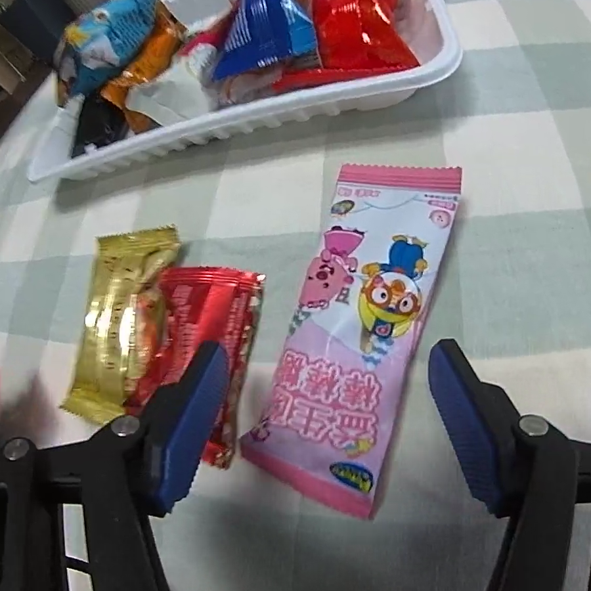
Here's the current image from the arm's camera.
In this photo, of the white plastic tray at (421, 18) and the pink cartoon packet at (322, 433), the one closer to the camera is the pink cartoon packet.
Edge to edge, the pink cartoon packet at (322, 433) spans 40 mm.
